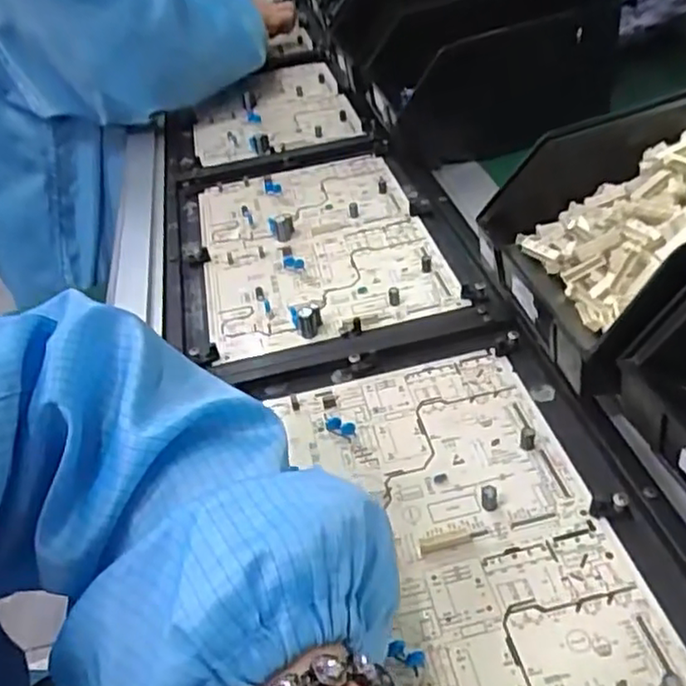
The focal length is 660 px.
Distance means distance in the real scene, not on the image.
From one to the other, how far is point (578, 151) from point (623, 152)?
3.7 centimetres

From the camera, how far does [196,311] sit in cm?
53.7

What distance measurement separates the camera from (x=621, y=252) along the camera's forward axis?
0.410m

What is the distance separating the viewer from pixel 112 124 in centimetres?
81.2

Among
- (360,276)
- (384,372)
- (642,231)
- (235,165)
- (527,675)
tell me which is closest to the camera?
(527,675)

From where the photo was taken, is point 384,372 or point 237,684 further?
point 384,372

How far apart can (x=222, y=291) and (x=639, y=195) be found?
0.327 metres

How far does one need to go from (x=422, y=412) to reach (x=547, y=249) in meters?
0.137

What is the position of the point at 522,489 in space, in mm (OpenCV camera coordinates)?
(101, 82, 369)

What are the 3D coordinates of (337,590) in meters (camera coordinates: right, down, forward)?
(-0.002, 0.083, 0.222)

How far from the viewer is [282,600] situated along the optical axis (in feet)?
0.683

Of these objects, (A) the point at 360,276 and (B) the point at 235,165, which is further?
(B) the point at 235,165

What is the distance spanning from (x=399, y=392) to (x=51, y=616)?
382 millimetres

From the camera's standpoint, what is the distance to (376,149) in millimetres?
730

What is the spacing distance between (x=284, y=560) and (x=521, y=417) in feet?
0.783

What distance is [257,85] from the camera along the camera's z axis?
0.926 metres

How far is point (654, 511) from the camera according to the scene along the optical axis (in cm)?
34.2

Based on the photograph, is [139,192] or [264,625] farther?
[139,192]

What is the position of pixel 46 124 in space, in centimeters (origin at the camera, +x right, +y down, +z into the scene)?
(-36.0, -26.5, 80.0)

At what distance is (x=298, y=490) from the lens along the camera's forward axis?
24.2 centimetres

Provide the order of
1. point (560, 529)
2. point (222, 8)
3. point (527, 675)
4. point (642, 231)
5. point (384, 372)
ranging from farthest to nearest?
point (222, 8) > point (384, 372) > point (642, 231) > point (560, 529) > point (527, 675)

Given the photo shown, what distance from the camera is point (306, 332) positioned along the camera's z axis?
491mm

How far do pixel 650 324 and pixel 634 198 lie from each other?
0.433 feet
